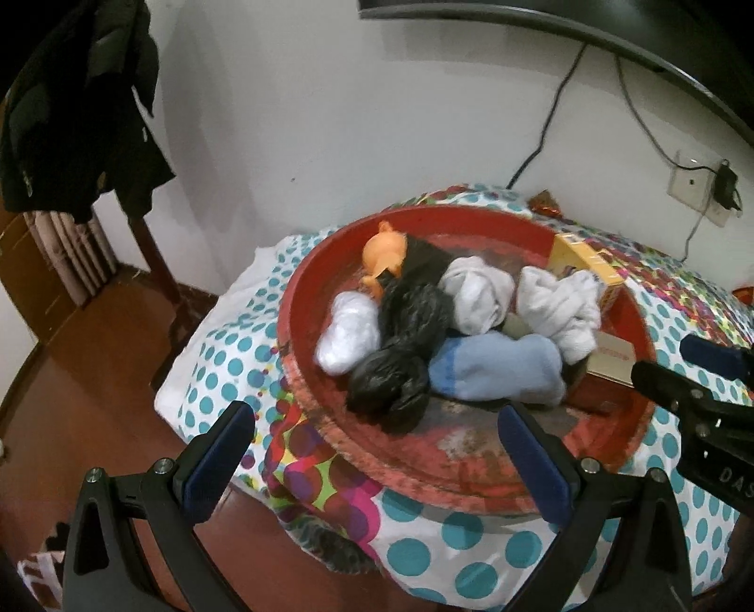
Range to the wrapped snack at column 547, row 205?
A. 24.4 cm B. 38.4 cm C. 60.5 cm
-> B
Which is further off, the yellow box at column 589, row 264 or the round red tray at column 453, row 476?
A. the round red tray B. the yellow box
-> B
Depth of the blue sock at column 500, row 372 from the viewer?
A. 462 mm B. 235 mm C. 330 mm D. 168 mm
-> D
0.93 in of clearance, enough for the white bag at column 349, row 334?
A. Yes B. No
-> B
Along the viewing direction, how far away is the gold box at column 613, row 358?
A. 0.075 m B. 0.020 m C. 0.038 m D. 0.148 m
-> D
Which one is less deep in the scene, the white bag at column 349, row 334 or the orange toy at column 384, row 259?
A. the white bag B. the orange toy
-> A
